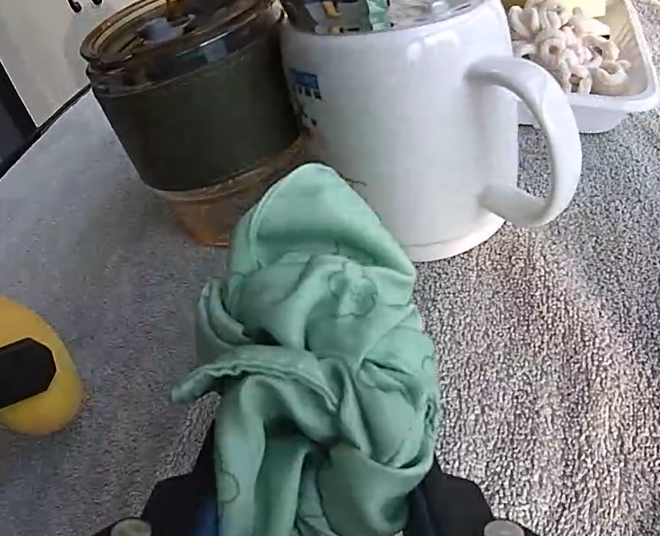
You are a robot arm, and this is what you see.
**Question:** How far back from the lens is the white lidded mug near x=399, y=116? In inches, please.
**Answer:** 6.6

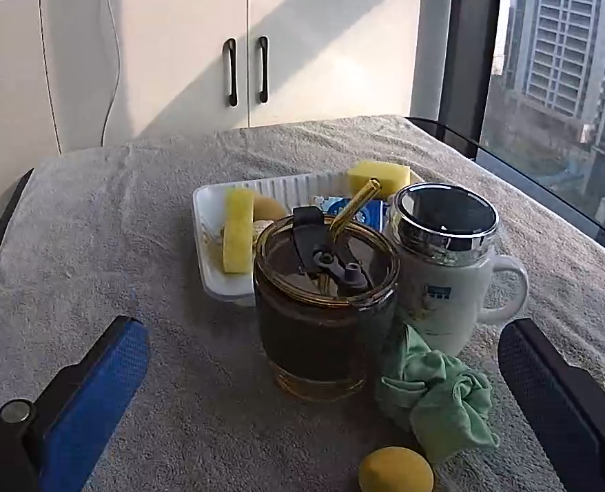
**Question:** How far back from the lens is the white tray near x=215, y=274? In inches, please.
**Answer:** 13.9

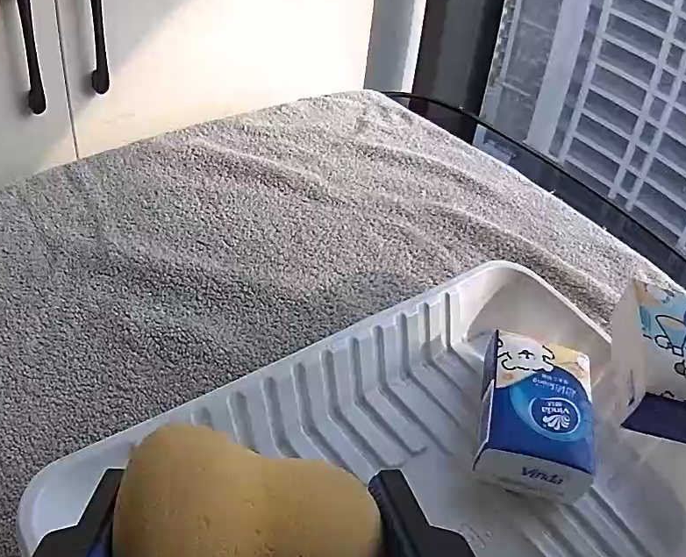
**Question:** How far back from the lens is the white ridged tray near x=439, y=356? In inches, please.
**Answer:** 10.7

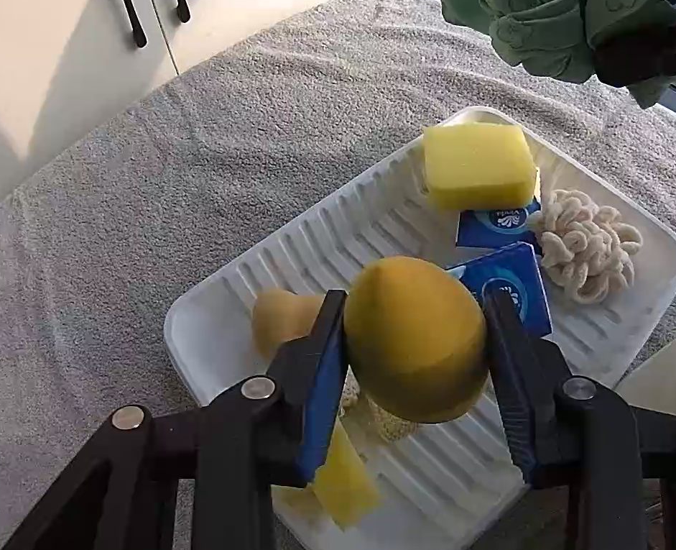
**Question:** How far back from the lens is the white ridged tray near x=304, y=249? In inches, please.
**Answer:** 10.9

